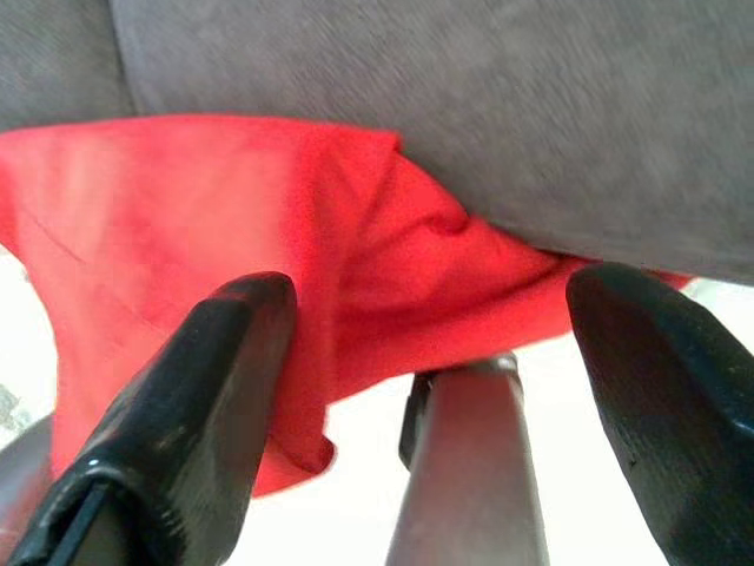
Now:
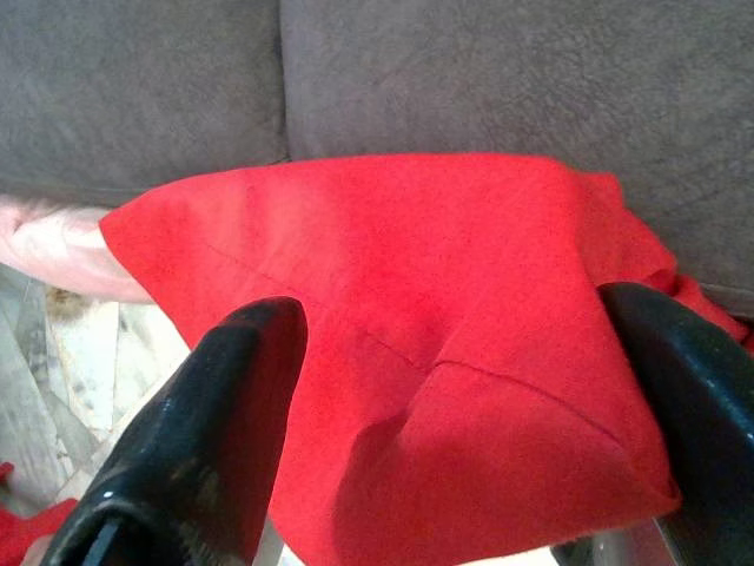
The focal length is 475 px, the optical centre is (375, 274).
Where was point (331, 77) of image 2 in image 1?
[154, 23]
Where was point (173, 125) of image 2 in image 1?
[3, 70]
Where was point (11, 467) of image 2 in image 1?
out of view
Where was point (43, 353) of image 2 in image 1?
out of view
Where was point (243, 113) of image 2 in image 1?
[75, 59]
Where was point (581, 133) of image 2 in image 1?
[374, 85]
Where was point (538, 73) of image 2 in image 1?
[332, 26]
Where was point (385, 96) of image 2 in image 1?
[205, 44]
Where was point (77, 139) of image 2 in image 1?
out of view
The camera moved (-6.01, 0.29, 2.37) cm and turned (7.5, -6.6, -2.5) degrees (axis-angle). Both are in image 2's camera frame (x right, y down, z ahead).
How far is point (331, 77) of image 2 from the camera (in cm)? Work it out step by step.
Same point in image 1: (154, 23)
Lens distortion: small
With the camera's turn undone = (154, 23) rotated by (-7.5, 6.6, 2.5) degrees = (236, 99)
Disparity in x = 236 - 331 = -95 px
Pixels from centre = 236 - 375 = -139 px
Depth = (focal length * move right - pixels from centre * move ahead) / disparity = (475 * (-6.01) - (-139) * 2.37) / (-95) = (-2854.75 - (-329.43)) / (-95) = -2525.32 / (-95) = 26.6 cm
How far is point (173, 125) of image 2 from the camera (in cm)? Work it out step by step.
Same point in image 1: (3, 70)
Lens distortion: small
With the camera's turn undone = (3, 70) rotated by (-7.5, 6.6, 2.5) degrees = (105, 139)
Disparity in x = 105 - 173 = -68 px
Pixels from centre = 105 - 375 = -270 px
Depth = (focal length * move right - pixels from centre * move ahead) / disparity = (475 * (-6.01) - (-270) * 2.37) / (-68) = (-2854.75 - (-639.9)) / (-68) = -2214.85 / (-68) = 32.6 cm
